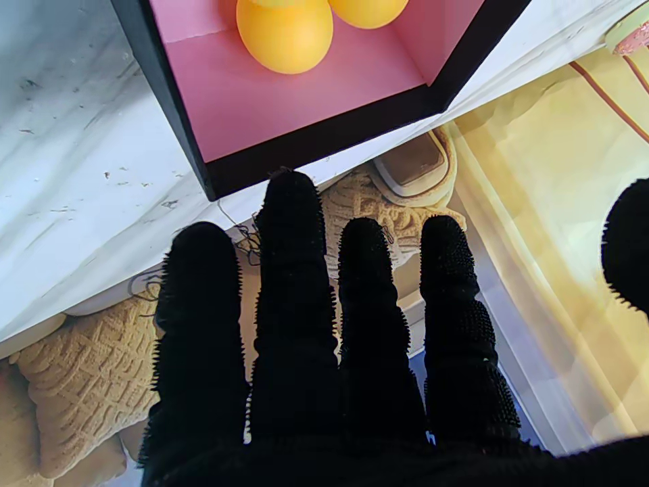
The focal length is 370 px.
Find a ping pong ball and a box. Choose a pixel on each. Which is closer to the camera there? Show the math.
Ping pong ball: pixel (286, 32), depth ~ 14.4 cm
Box: pixel (259, 120), depth ~ 16.5 cm
Compare the depths: 14.4 < 16.5
Closer to the camera: ping pong ball
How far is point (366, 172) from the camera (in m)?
0.559
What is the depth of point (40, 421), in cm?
51.8
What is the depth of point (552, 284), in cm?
53.3
